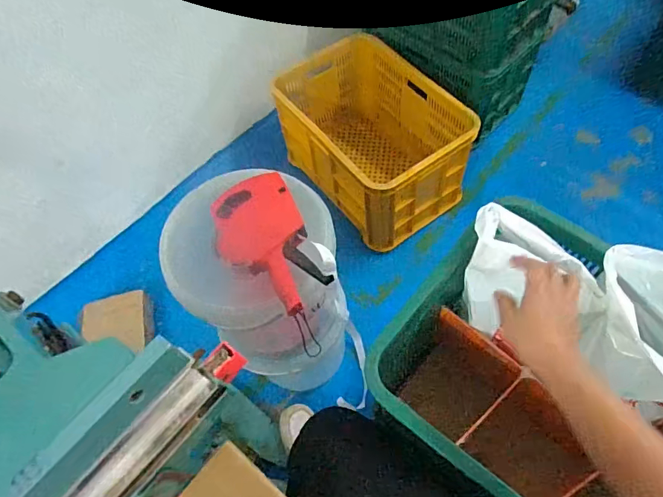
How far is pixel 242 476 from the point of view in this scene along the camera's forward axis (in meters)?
0.487

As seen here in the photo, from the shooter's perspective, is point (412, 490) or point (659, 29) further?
point (659, 29)

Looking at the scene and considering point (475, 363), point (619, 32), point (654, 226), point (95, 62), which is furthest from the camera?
point (619, 32)

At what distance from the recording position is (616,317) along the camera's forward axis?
49.5cm

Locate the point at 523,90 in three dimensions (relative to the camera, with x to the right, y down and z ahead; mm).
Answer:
(628, -514, 1404)

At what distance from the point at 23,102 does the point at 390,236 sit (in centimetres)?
88.0

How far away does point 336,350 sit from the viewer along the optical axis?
43.41 inches

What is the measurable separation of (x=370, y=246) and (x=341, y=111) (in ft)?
1.552

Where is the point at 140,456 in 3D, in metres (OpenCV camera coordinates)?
(-0.164, 0.182, 0.409)

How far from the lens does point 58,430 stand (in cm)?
35.5

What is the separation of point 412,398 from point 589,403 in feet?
1.457

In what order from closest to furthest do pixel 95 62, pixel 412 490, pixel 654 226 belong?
pixel 412 490
pixel 95 62
pixel 654 226

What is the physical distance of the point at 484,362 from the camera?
775 millimetres

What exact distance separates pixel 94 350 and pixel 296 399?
793 mm

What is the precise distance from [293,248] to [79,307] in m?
0.876

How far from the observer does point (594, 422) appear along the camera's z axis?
360 millimetres

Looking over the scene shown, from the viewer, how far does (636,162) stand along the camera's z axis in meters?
1.297

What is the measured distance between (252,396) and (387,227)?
53.2cm

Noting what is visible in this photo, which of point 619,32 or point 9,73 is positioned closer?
point 9,73

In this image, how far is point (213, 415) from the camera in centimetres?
104.1

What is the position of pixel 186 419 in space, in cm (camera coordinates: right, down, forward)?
(-13.2, 15.7, 42.6)

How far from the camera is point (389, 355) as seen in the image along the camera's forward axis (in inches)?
31.15

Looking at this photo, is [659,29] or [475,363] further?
[659,29]
